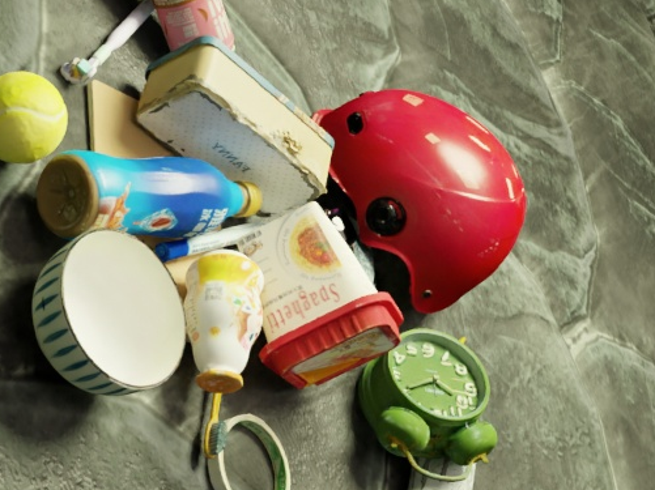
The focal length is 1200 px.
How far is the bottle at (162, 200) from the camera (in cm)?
92.9
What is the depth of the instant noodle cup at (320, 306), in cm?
100.7
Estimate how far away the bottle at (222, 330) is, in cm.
93.4
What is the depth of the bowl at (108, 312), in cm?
83.9
